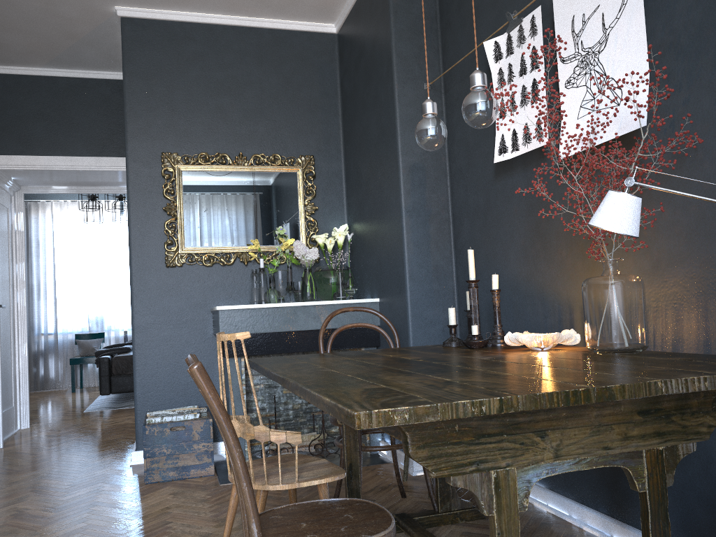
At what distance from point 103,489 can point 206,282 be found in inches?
56.0

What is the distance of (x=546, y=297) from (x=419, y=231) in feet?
3.23

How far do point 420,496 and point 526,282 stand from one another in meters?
1.13

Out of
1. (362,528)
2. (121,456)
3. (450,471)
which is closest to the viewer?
(450,471)

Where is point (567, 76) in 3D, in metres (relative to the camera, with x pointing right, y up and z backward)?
(0.78, 0.75, -2.32)

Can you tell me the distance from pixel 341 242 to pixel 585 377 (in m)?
2.98

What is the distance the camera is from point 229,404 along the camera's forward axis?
11.9 ft

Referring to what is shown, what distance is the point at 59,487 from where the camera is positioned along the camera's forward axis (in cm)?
349

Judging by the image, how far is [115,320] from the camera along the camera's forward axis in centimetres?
928

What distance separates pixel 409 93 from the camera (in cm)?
350

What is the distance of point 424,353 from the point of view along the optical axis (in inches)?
91.7

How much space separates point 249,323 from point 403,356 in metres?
1.62

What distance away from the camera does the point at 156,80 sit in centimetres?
418

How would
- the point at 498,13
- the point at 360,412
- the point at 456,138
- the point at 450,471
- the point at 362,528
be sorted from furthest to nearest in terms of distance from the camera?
the point at 456,138 > the point at 498,13 > the point at 362,528 > the point at 450,471 > the point at 360,412

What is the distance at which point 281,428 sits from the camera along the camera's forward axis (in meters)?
4.22

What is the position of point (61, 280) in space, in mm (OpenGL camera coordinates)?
(-4347, -34, -9101)

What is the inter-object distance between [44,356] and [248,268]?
6165mm

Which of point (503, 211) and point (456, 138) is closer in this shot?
point (503, 211)

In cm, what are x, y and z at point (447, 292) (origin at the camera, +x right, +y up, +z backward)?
(51, -8, -349)

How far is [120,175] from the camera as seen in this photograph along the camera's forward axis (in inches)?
218

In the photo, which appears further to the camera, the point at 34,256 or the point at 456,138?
the point at 34,256

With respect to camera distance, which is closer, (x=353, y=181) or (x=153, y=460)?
(x=153, y=460)

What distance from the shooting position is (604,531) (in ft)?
7.60
